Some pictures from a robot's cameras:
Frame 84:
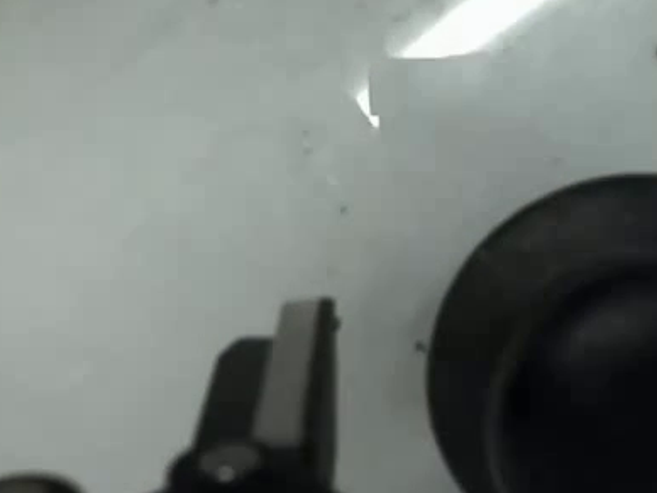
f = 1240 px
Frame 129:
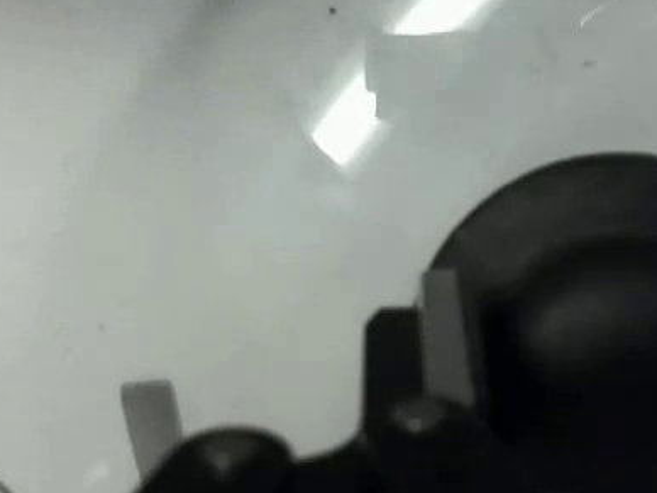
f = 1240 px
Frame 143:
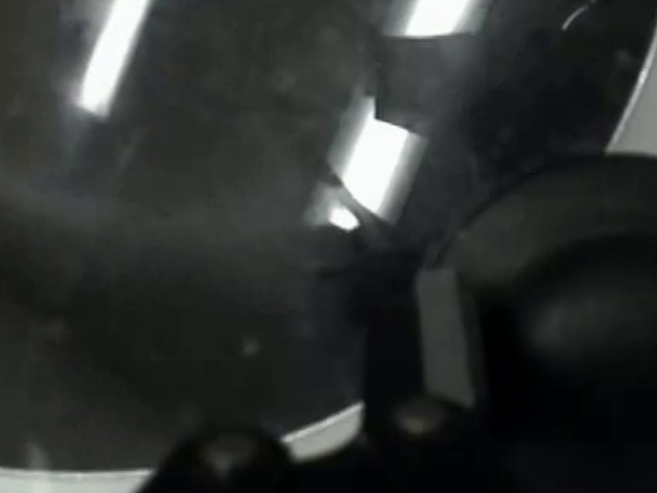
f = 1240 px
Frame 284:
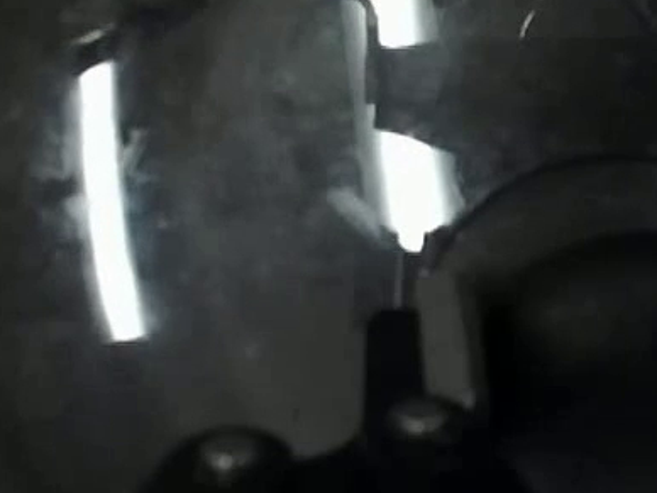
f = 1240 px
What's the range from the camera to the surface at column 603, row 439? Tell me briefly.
About 15.1 cm from the camera.
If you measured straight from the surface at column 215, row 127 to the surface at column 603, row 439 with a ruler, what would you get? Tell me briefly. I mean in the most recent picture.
About 8.6 cm, straight-line.
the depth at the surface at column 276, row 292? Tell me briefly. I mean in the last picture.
About 20.5 cm from the camera.
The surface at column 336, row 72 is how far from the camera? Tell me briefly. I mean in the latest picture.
The surface at column 336, row 72 sits about 20.0 cm away.
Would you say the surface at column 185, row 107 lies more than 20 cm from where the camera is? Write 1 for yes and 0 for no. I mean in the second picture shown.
1
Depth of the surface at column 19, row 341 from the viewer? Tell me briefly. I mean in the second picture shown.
38.0 cm or so.
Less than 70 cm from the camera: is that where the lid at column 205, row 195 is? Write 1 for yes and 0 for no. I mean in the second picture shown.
1
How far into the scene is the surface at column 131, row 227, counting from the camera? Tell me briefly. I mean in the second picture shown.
It's roughly 36.7 cm from the lens.
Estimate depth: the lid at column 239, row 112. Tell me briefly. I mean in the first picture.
Approximately 21.0 cm.
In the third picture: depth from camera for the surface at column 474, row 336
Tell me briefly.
Estimated at 14.7 cm.
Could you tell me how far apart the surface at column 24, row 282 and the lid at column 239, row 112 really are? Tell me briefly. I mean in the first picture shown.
Somewhere around 4.8 cm.
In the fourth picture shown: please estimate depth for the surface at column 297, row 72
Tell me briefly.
I'd estimate 20.1 cm.
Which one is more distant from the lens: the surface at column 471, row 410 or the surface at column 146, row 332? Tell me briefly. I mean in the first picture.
I think the surface at column 146, row 332.
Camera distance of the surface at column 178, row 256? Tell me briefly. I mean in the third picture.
Roughly 22.0 cm.
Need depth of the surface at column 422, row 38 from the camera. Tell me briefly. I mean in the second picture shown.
Looks like 34.1 cm.
